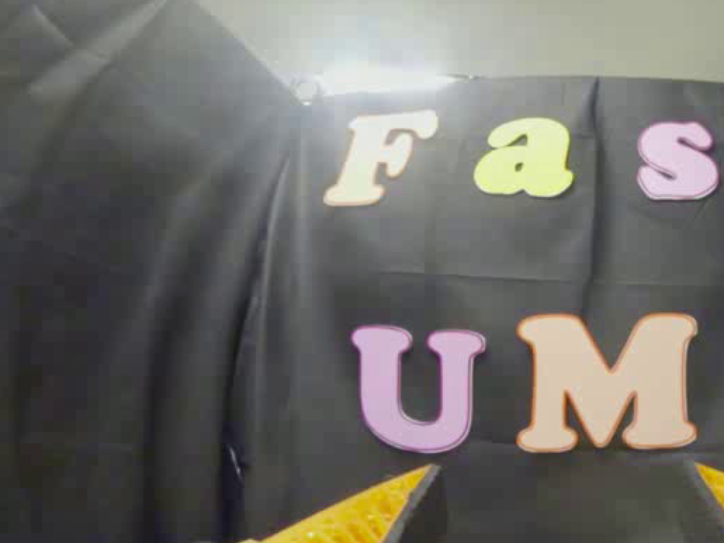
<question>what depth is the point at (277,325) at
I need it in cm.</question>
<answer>119.9 cm</answer>
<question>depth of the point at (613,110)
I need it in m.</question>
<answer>0.951 m</answer>
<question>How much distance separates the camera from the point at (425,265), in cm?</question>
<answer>106.5 cm</answer>
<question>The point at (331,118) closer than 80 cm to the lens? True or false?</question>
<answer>false</answer>
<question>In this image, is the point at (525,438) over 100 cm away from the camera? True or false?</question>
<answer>false</answer>
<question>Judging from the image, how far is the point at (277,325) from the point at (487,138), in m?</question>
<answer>0.759 m</answer>
